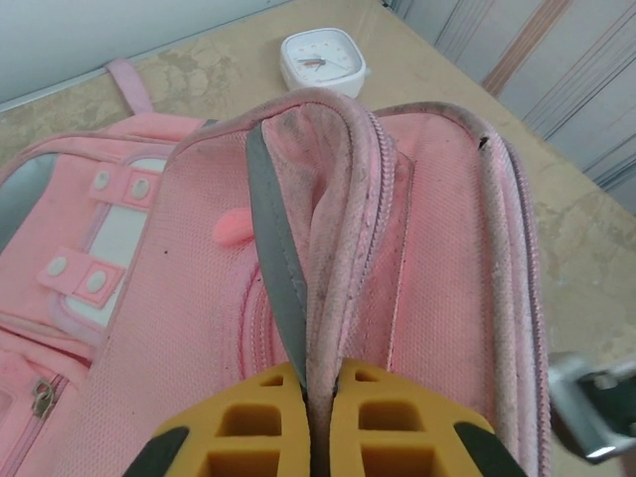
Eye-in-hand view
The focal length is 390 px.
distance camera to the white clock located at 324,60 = 46 centimeters
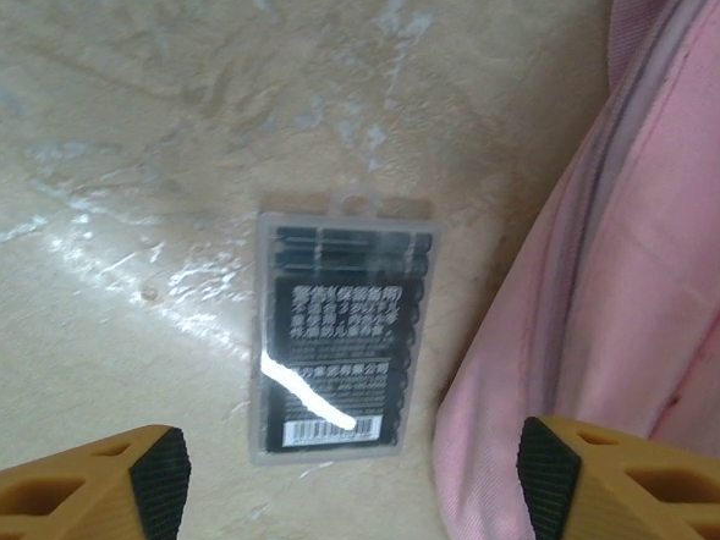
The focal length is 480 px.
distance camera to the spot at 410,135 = 15 centimeters
